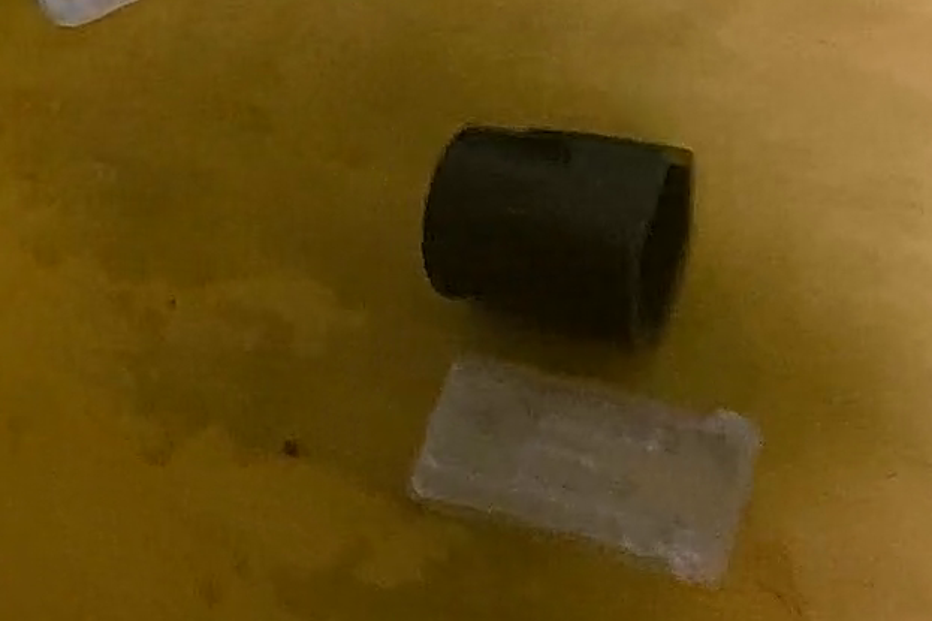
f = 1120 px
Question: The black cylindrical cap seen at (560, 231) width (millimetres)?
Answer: 54

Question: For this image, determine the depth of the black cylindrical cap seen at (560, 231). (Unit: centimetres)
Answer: 21.2

